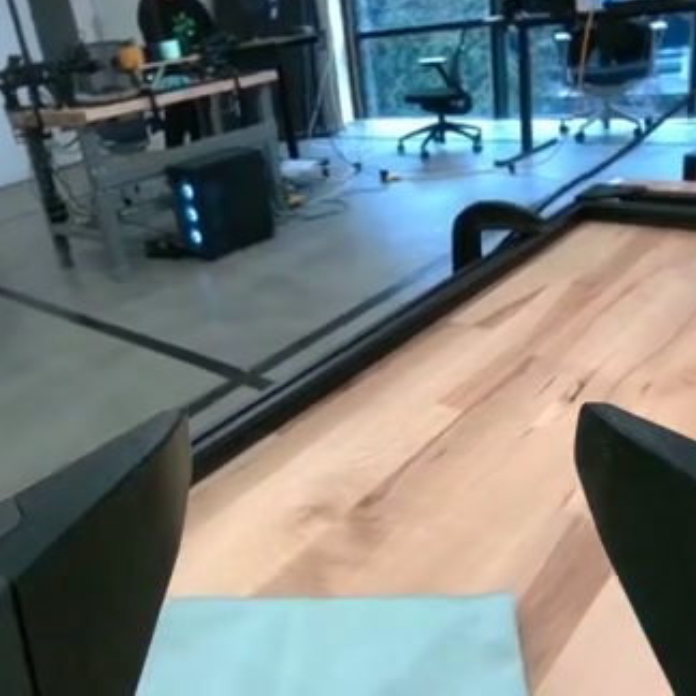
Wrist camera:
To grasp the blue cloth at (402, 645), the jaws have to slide right.
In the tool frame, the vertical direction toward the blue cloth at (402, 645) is down.
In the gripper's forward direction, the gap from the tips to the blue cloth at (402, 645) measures 12.9 cm.
